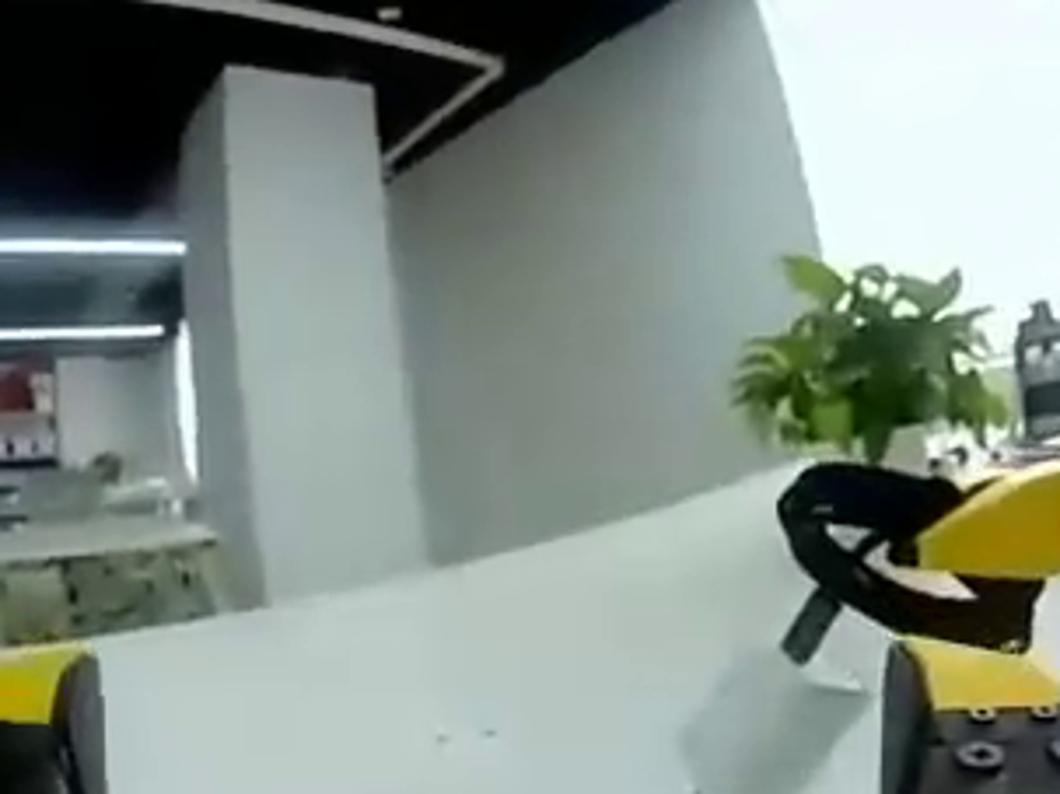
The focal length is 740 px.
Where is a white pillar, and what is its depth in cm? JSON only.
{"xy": [274, 330], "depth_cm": 275.4}
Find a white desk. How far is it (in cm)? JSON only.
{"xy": [477, 732], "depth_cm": 45.9}
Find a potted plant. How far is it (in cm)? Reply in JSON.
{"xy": [858, 376], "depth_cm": 80.2}
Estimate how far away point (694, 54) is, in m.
2.673
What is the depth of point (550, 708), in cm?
48.7
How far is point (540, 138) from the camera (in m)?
3.301
